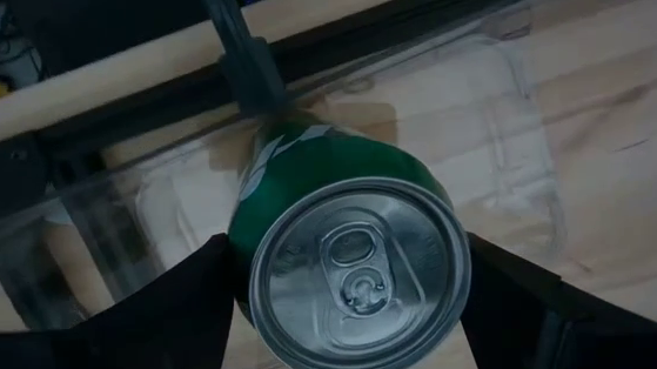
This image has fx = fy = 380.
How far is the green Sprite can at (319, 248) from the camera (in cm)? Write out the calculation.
Physical size ≈ 5.9 cm
Edge pixels: (232, 217), (464, 301)
Size in pixels = √((464 - 232)² + (301 - 217)²) = 247 px
Depth = focal length × physical size / size in pixels = 380 × 5.9 / 247 = 9.1 cm
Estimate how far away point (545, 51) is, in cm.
19.5
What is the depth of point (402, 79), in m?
0.200
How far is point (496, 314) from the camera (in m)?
0.076
